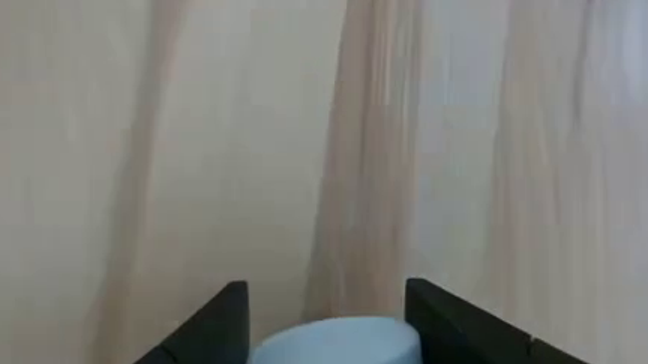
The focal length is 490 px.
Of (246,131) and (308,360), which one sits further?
(246,131)

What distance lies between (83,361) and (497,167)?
0.355 feet

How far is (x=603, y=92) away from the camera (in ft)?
0.463

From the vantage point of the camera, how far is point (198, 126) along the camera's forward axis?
10.6 centimetres

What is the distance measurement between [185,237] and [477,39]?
0.088 m

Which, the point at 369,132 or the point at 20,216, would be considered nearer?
the point at 20,216

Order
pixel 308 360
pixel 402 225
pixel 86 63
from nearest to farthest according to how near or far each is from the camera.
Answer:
pixel 308 360
pixel 86 63
pixel 402 225

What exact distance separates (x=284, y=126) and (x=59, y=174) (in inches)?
1.95

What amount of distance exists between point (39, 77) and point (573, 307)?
0.142m

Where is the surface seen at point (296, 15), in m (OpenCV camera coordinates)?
(-0.007, -0.038, 0.115)

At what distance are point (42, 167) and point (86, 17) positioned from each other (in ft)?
0.108

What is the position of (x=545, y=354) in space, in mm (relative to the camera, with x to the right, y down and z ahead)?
(31, 25, 71)

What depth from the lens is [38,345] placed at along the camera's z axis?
0.092m

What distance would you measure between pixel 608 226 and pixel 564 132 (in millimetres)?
29

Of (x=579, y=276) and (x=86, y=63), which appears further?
(x=579, y=276)

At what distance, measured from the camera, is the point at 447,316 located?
85mm

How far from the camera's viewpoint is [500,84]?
13.1cm

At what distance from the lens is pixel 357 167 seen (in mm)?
117

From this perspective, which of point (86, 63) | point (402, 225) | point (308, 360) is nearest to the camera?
point (308, 360)

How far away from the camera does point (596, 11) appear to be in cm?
14.2

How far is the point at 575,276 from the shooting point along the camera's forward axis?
0.442 ft

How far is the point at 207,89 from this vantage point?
0.107 meters

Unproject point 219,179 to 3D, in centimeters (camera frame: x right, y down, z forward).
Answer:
(-2.3, -0.1, 10.7)
